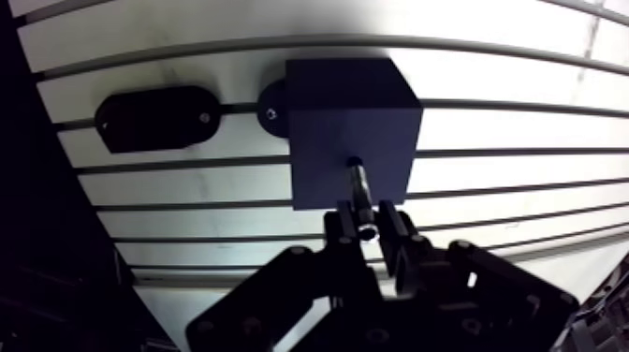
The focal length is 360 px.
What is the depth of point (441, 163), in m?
0.303
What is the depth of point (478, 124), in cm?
27.7
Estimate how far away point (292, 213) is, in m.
0.337
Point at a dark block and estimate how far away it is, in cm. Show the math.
Location: (355, 105)
Edges: (289, 135), (419, 128)
Span in the image = √((419 − 289)² + (135 − 128)²) = 130 px
Actual span ≈ 7.3 cm
Distance from the camera = focal length × actual span ÷ span in the image = 360 × 7.3 ÷ 130 = 20.2 cm
